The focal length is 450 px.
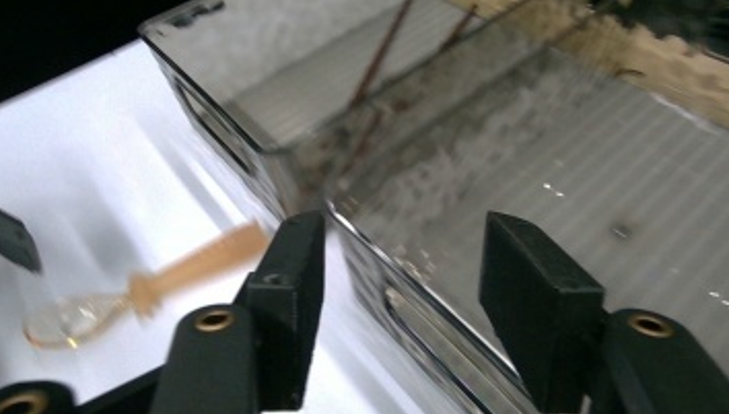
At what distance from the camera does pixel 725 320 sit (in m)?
0.206

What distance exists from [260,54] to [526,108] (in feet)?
0.648

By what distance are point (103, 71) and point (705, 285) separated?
1.486ft

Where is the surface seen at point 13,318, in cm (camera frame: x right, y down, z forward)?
(-19.8, 6.3, 24.8)

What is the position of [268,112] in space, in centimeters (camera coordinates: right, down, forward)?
(-7.0, -6.9, 32.8)

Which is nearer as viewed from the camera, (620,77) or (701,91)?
(701,91)

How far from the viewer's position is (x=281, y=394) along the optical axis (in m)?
0.072

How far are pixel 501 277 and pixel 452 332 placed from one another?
0.197 ft

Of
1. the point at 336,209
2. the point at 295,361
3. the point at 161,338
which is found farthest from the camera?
the point at 161,338

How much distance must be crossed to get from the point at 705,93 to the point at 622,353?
0.983 feet

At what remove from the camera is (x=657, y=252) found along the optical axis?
0.756 ft

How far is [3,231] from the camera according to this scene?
202 mm

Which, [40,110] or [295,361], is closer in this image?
[295,361]

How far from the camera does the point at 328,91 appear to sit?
0.334 metres

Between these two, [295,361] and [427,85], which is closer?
[295,361]

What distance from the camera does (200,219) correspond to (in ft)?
0.909

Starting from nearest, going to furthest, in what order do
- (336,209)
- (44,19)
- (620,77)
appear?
(336,209), (620,77), (44,19)

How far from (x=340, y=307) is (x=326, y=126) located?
0.305ft

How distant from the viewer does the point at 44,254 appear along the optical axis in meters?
0.273

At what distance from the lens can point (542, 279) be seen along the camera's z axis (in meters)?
0.075

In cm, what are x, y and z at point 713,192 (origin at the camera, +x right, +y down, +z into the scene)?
(19.4, -0.8, 24.8)

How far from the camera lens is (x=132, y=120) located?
0.341 metres

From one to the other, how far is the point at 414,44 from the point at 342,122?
0.183 meters
